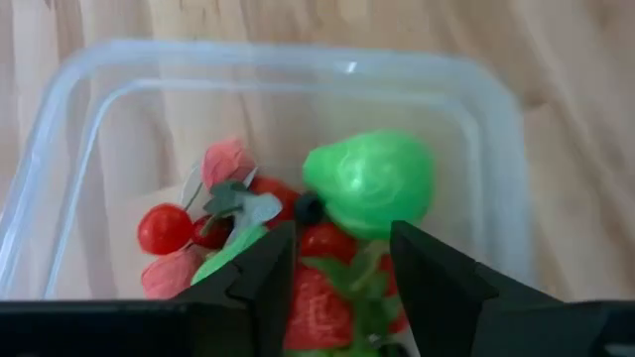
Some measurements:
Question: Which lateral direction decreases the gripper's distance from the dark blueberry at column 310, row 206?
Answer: left

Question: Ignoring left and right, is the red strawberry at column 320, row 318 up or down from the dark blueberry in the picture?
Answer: down

